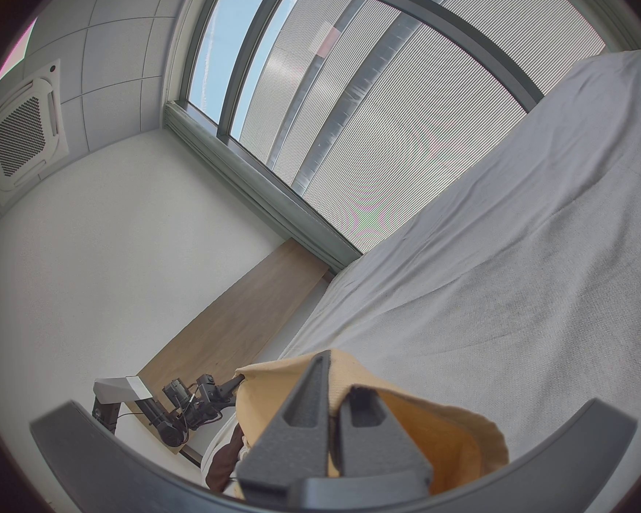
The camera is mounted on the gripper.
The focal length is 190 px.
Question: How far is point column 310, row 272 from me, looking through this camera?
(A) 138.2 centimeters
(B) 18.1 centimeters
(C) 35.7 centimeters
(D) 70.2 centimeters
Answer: A

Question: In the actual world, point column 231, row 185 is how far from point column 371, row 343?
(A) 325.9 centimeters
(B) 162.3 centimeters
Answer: B

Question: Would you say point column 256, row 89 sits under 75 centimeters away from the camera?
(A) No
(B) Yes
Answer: A

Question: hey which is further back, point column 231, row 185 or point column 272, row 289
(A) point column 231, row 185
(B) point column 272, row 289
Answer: A

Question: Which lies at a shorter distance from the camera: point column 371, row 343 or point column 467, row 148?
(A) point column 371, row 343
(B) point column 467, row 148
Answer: A

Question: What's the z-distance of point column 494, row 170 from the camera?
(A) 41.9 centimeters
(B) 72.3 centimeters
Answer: A

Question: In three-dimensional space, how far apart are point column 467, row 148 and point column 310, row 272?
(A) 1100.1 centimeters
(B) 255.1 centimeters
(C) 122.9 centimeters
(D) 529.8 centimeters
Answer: C

